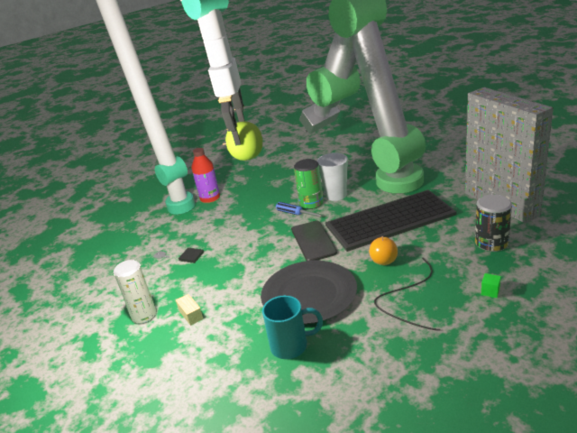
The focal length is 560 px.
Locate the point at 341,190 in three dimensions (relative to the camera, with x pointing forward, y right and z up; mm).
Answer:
(1505, 143, 69)

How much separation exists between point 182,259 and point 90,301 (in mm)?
226

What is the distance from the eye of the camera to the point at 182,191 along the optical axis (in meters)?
1.57

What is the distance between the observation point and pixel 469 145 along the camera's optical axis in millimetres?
1378

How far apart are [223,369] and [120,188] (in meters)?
0.90

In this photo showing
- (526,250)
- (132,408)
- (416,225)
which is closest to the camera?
(132,408)

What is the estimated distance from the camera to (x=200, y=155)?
5.095 ft

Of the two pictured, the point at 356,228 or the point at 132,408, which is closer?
the point at 132,408

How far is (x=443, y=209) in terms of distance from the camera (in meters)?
1.38

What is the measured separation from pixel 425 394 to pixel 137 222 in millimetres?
952

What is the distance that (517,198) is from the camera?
1301 millimetres

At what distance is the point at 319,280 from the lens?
1231 millimetres

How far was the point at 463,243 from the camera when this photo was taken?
4.193ft

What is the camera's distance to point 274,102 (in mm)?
2236

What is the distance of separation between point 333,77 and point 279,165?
0.38 metres

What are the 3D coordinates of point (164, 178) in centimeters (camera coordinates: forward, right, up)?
(152.1, -33.2, 10.3)

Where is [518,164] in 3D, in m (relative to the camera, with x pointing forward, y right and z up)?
(1.257, 0.527, 0.119)

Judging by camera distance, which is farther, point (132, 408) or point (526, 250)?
point (526, 250)

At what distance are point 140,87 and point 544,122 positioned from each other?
3.179 feet

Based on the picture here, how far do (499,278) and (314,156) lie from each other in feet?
2.66

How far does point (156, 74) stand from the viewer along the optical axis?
279.4 cm

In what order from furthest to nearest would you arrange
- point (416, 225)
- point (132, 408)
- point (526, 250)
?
point (416, 225) > point (526, 250) > point (132, 408)
